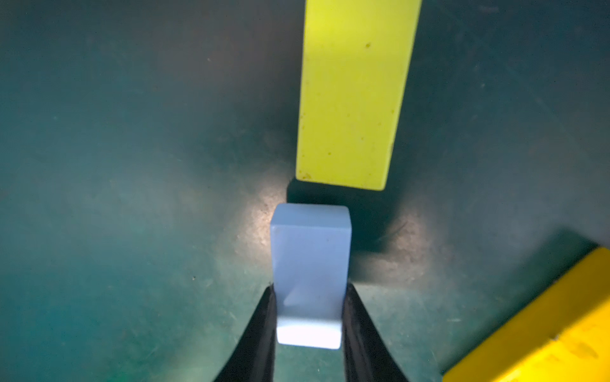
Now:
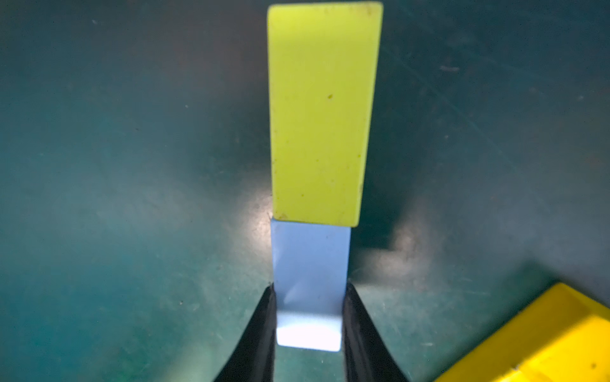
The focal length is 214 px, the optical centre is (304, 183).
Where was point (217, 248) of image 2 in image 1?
[233, 216]
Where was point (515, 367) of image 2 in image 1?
[554, 337]
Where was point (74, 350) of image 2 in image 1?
[79, 334]
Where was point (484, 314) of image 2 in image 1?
[516, 284]
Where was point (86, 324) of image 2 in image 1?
[93, 304]
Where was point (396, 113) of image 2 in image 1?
[430, 60]
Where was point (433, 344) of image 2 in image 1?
[460, 320]
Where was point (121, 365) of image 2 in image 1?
[128, 350]
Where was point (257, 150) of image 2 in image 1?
[281, 106]
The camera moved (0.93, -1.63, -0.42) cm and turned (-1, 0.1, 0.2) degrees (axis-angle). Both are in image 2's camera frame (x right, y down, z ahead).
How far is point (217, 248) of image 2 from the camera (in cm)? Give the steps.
Match in image 1: (233, 216)
Lens distortion: small
Corrected for the turn = (233, 216) rotated by (1, -0.1, -0.2) degrees = (233, 212)
Shift in y = 212 − 248 = -36 px
Pixels from centre = 212 − 183 = 29 px
Depth = (focal length × move down − pixels from centre × move ahead) / shift = (214 × (-1.63) − 29 × (-0.42)) / (-36) = (-348.82 − (-12.18)) / (-36) = -336.64 / (-36) = 9.4 cm
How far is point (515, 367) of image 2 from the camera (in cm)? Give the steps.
Match in image 1: (554, 337)
Lens distortion: small, but non-square pixels can throw off triangulation
Estimated depth ≈ 8.5 cm
